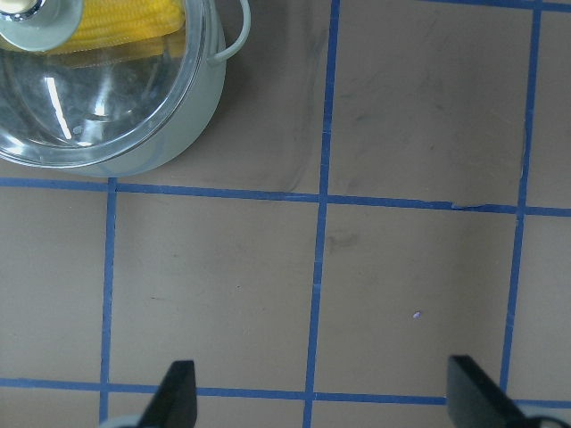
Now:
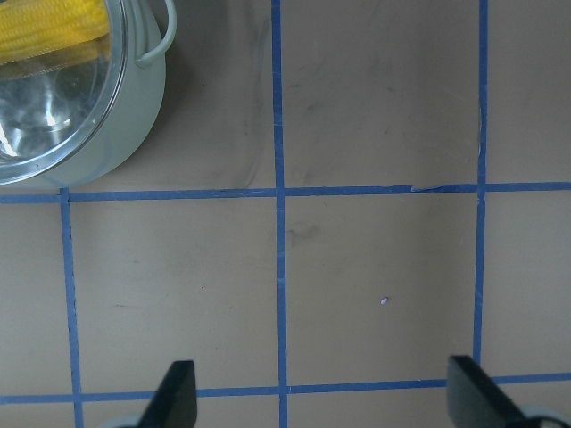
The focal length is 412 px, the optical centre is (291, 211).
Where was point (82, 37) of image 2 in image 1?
[152, 33]
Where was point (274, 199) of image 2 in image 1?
[316, 205]
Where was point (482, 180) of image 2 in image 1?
[522, 203]
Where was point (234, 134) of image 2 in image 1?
[283, 138]
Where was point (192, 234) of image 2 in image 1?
[233, 233]
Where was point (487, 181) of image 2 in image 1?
[527, 204]
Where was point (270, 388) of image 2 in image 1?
[297, 393]
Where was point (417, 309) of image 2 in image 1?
[448, 326]
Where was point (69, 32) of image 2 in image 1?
[141, 27]
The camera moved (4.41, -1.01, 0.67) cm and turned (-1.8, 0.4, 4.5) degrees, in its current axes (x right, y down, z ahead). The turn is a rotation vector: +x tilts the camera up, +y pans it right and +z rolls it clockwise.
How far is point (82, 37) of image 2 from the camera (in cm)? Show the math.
Same point in image 1: (152, 33)
Lens distortion: small
Without the rotation = (152, 33) rotated by (1.8, -0.4, -4.5) degrees = (133, 29)
Parallax in x = 133 - 82 = 51 px
Pixels from centre = 133 - 291 = -158 px
Depth = (focal length · move right - pixels from centre · move ahead) / parallax = (412 · 4.41 - (-158) · 0.67) / 51 = (1816.92 - (-105.86)) / 51 = 1922.78 / 51 = 37.7 cm
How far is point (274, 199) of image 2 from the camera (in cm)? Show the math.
Same point in image 1: (316, 205)
Lens distortion: small
Without the rotation = (316, 205) rotated by (1.8, -0.4, -4.5) degrees = (312, 190)
Parallax in x = 312 - 274 = 38 px
Pixels from centre = 312 - 291 = 21 px
Depth = (focal length · move right - pixels from centre · move ahead) / parallax = (412 · 4.41 - 21 · 0.67) / 38 = (1816.92 - 14.07) / 38 = 1802.85 / 38 = 47.4 cm
